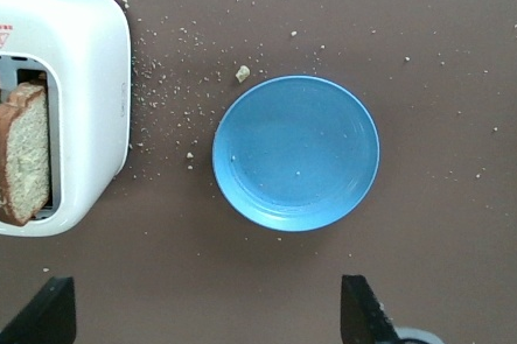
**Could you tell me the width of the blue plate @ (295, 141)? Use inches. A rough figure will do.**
~8 in

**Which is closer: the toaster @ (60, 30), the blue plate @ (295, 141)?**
the toaster

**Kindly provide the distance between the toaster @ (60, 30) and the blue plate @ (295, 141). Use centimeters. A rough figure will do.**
~30 cm

